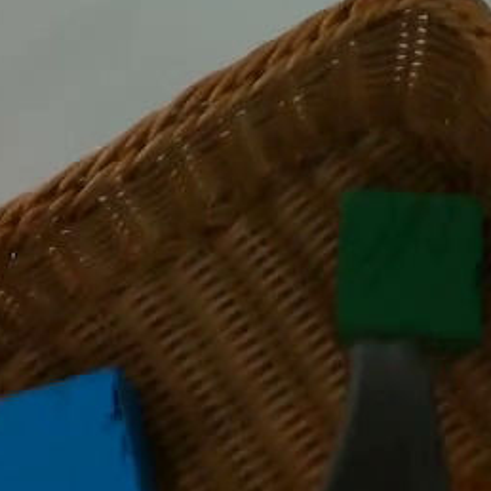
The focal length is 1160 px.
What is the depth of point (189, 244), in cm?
45.4
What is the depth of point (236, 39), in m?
0.502
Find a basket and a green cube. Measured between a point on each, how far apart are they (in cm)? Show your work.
Basket: pixel (227, 149), depth ≈ 43.7 cm
Green cube: pixel (410, 267), depth ≈ 39.6 cm
Difference in the image plane ≈ 7.4 cm
Depth difference = 43.7 - 39.6 = 4.1 cm
Total distance = √(difference in the image plane² + depth difference²) = √(7.4² + 4.1²) = 8.5 cm
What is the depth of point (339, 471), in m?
0.091
